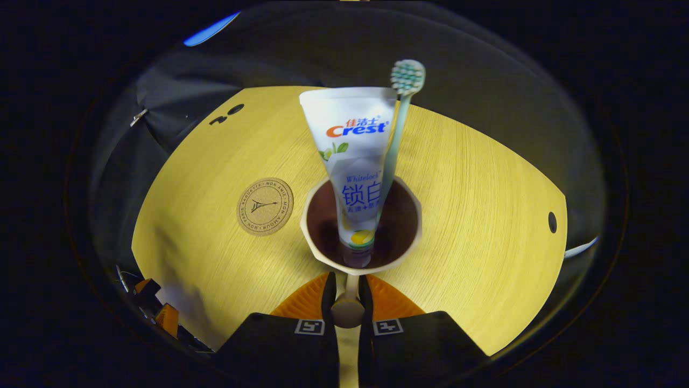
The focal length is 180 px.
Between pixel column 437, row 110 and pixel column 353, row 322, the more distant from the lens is pixel column 437, row 110.
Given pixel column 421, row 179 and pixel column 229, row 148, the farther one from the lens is pixel column 229, row 148.
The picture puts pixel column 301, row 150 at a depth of 0.255 metres.
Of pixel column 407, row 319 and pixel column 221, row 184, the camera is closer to pixel column 407, row 319.
